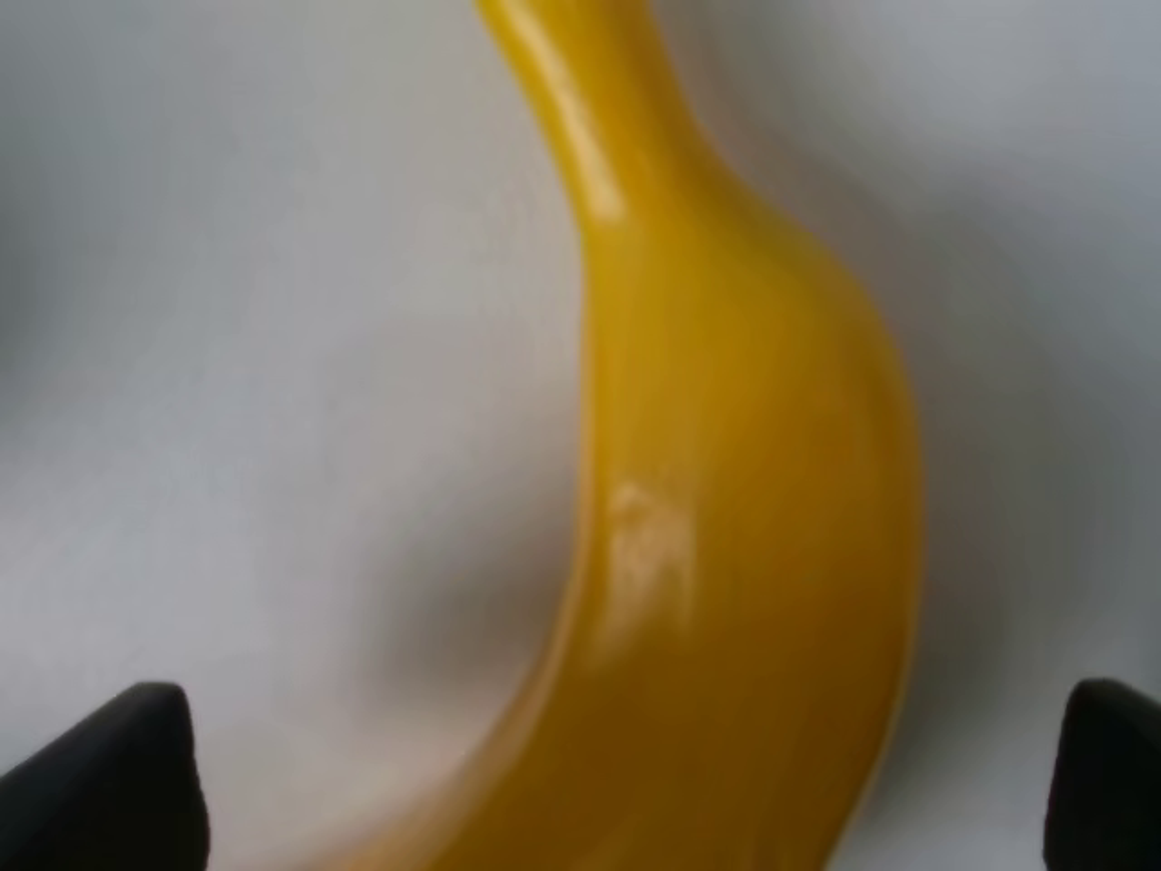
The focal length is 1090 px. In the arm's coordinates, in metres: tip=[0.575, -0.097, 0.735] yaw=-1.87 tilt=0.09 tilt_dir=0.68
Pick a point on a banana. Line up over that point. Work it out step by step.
Banana: at (764, 545)
Where the gripper would land: (619, 723)
Gap right in the image ≈ 0.015 m
Gap up in the image ≈ 0.021 m
Image right, in the arm's axes = (cos(yaw), sin(yaw)) = (cos(-1.87), sin(-1.87)) = (-0.295, -0.956)
Image up, in the arm's axes = (-sin(yaw), cos(yaw)) = (0.956, -0.295)
Move = gap right × image right + gap up × image up = 0.015 × (-0.295, -0.956) + 0.021 × (0.956, -0.295) = (0.016, -0.021) m
New position = tip + move = (0.575, -0.097) + (0.016, -0.021) = (0.591, -0.118) m
Length of the move = √(0.016² + (-0.021)²) = 0.026 m
Lined up before moving (within 0.02 m)? 0.026 ≥ 0.02, so no
